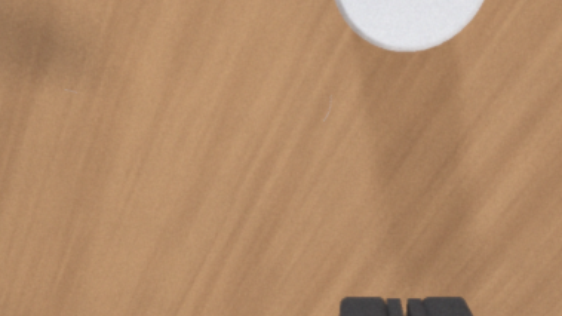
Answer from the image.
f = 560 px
> what depth is the surface at (111, 64) at
(Unit: m) No need to be exact.
approximately 0.15 m
> how far away is the surface at (177, 120) from the camera in this shot
(Unit: m) No need to be exact.
approximately 0.15 m
> Does the gap between the lens and the surface at (211, 28) exceed 0.06 m? True or false?
true
> depth from camera for the surface at (490, 153)
(Unit: m) No need to be exact.
approximately 0.15 m
> Measure how far the surface at (111, 64) and the surface at (313, 252) are from each other. (Unit: m) No need to be exact.
approximately 0.08 m
> Check whether the distance from the camera to the surface at (313, 252) is below 0.1 m. True or false?
false
